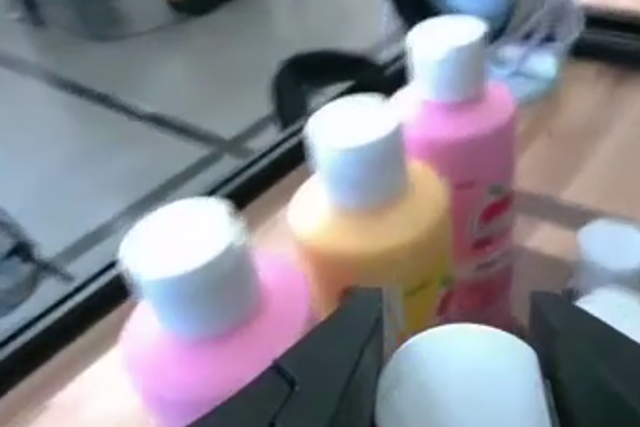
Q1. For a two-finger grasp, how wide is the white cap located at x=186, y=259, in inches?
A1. about 1.0 inches

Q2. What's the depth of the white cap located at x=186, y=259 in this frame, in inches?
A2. about 5.1 inches

